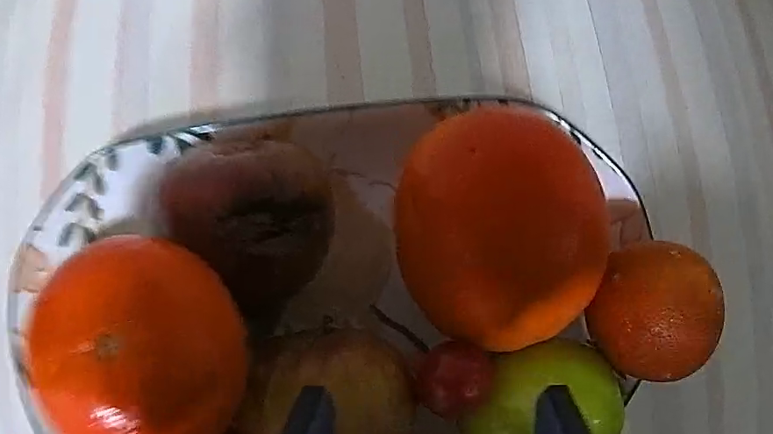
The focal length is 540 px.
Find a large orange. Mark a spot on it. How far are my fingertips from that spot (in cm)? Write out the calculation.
Where the fingertips would meet: pixel (431, 398), depth ≈ 13.1 cm
Large orange: pixel (497, 206), depth ≈ 15.8 cm
Ahead = object depth - fingertip depth = 15.8 - 13.1 = 2.7 cm
Right of the fingertips ≈ 2.0 cm
Down from the fingertips ≈ -5.0 cm
Straight-line distance = √(ahead² + right² + down²) = √(2.7² + 2.0² + (-5.0)²) = 6.0 cm
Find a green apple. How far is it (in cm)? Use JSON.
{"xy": [497, 431], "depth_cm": 17.6}
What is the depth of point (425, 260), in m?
0.17
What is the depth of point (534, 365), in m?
0.18
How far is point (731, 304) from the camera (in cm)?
26.3
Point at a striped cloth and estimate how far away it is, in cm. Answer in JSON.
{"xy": [741, 88], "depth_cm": 27.6}
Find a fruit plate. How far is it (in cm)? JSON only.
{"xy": [361, 143], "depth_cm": 21.0}
